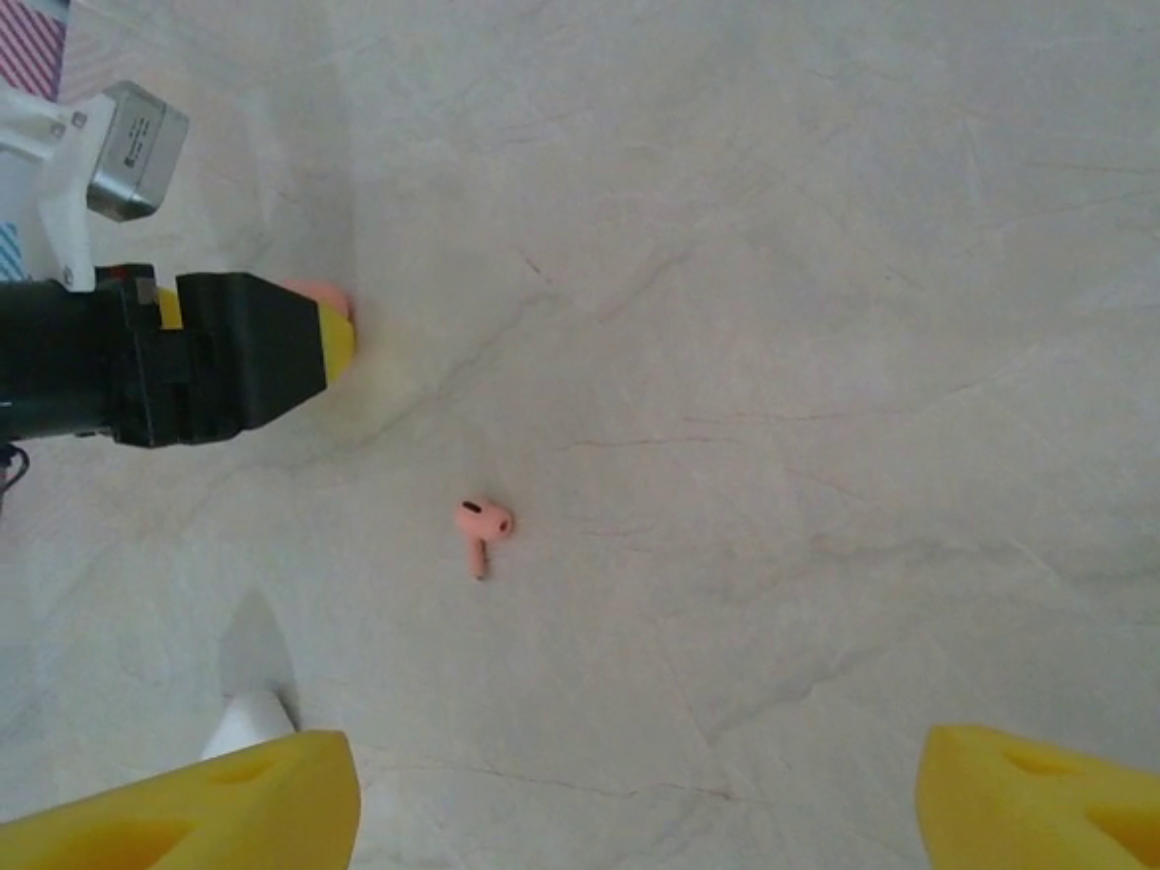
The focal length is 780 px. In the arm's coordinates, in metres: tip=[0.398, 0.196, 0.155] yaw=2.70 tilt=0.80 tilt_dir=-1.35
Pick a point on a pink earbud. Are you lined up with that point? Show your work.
Pink earbud: at (480, 529)
Going straight down, the gripper lands at: (912, 663)
Error right in the picture ≈ -0.152 m
Error up in the picture ≈ 0.043 m
Picture right, in the arm's axes = (cos(yaw), sin(yaw)) = (cos(2.70), sin(2.70)) = (-0.904, 0.427)
Picture up, in the arm's axes = (-sin(yaw), cos(yaw)) = (-0.427, -0.904)
Move = error right × picture right + error up × picture up = -0.152 × (-0.904, 0.427) + 0.043 × (-0.427, -0.904) = (0.119, -0.104) m
Goal = tip + move = (0.398, 0.196) + (0.119, -0.104) = (0.517, 0.092) m
Distance to move = √(0.119² + (-0.104)²) = 0.158 m
Lined up (within 0.02 m)? 0.158 ≥ 0.02, so no
